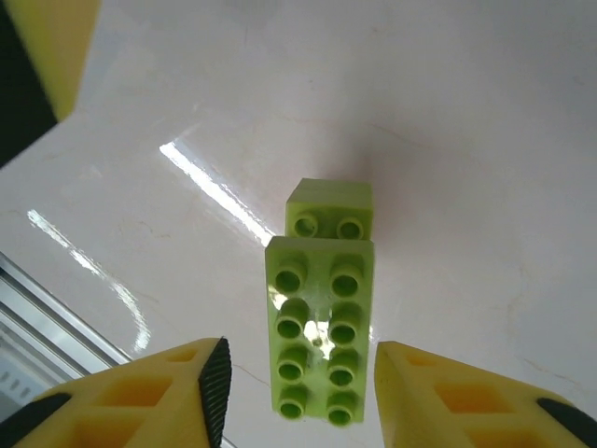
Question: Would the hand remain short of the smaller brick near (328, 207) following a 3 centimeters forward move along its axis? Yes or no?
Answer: Yes

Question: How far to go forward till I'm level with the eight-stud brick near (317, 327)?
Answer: 0.018 meters

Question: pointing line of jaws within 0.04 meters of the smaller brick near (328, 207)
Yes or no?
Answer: Yes

